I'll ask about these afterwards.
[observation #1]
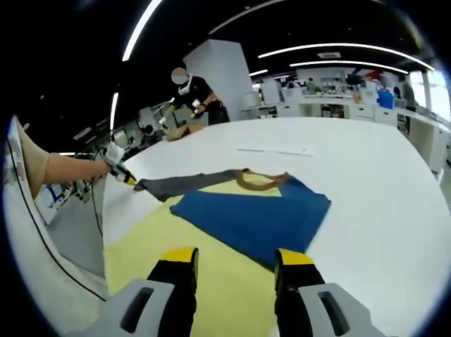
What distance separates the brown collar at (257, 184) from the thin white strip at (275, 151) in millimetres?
About 198mm

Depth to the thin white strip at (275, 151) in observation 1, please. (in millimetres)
About 470mm

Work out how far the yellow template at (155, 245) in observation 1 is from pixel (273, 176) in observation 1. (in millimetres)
About 292mm

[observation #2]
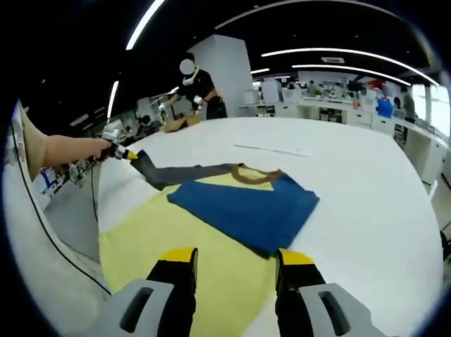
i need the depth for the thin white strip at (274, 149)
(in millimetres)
About 491mm

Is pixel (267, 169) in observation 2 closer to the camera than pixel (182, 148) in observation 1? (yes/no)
Yes

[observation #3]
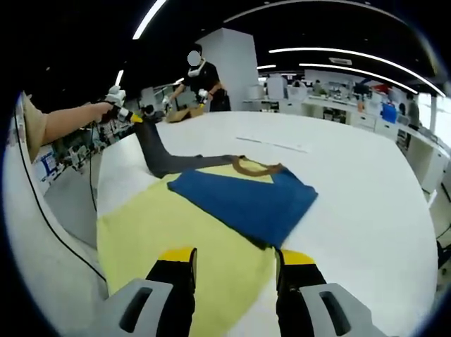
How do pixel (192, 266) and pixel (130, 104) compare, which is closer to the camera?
Pixel (192, 266)

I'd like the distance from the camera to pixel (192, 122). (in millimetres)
About 1056mm

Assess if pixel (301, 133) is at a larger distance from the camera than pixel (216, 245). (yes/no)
Yes

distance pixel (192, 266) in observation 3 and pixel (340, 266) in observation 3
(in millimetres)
About 183mm

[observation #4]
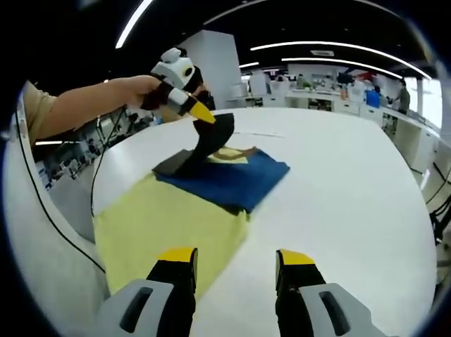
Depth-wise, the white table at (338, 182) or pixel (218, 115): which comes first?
The white table at (338, 182)

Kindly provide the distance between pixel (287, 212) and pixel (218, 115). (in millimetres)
About 210mm

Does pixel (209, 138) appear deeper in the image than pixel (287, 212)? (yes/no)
Yes

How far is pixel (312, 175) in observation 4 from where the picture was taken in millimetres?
About 252mm

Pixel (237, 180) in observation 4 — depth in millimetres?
About 283mm

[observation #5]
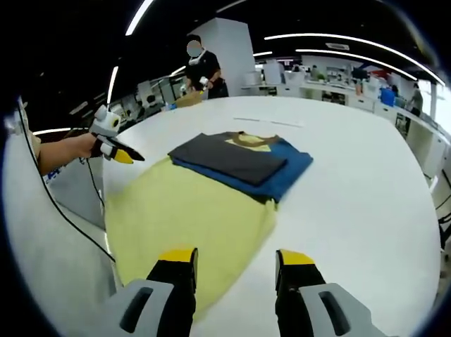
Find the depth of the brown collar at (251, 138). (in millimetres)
About 383mm

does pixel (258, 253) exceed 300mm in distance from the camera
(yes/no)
No

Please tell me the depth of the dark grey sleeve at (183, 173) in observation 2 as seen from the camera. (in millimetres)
About 431mm

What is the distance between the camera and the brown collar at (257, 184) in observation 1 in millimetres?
About 324mm

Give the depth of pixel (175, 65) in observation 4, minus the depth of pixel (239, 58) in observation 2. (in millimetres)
-2348mm

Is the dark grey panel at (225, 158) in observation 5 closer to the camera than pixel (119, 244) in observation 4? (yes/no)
No

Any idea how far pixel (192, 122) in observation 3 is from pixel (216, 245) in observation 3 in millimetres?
About 1045mm

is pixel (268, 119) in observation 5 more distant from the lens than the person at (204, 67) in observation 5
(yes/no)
No

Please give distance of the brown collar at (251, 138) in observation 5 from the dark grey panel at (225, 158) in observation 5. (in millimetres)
About 110mm

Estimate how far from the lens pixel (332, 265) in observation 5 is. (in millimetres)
About 118mm

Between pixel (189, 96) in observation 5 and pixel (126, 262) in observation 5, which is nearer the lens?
Pixel (126, 262) in observation 5

